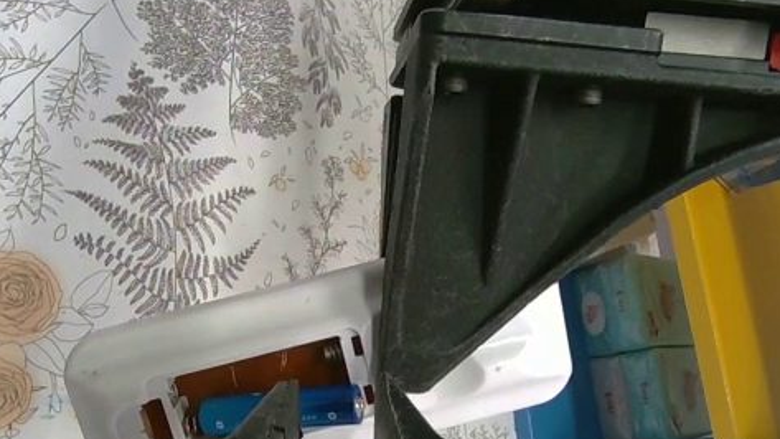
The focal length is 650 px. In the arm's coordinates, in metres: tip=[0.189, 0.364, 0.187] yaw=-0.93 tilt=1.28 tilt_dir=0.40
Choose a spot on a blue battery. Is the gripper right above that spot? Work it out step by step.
Blue battery: pixel (332, 405)
Where the gripper would land: (301, 404)
Error right in the image ≈ 0.006 m
Error up in the image ≈ 0.000 m
Image right, in the arm's axes = (cos(yaw), sin(yaw)) = (cos(-0.93), sin(-0.93)) = (0.598, -0.802)
Image up, in the arm's axes = (-sin(yaw), cos(yaw)) = (0.802, 0.598)
Move = error right * image right + error up * image up = 0.006 * (0.598, -0.802) + 0.000 * (0.802, 0.598) = (0.004, -0.005) m
Target = tip + move = (0.189, 0.364) + (0.004, -0.005) = (0.193, 0.359) m
Length of the move = sqrt(0.004^2 + (-0.005)^2) = 0.006 m
Lined up (within 0.02 m)? 0.006 < 0.02, so yes
